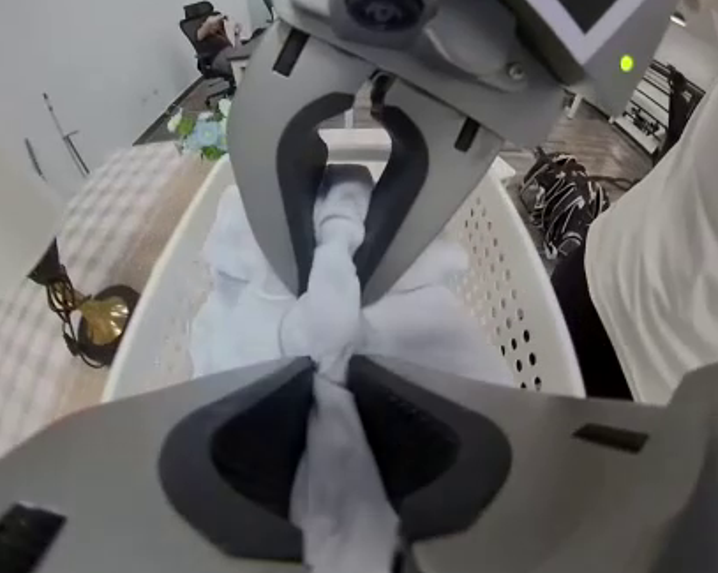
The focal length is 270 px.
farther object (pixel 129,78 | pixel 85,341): pixel 129,78
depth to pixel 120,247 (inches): 15.1
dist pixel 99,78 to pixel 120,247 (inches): 87.7
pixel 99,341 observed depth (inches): 11.4
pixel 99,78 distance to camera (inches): 41.6
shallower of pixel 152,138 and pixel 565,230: pixel 565,230
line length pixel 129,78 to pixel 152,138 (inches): 25.0
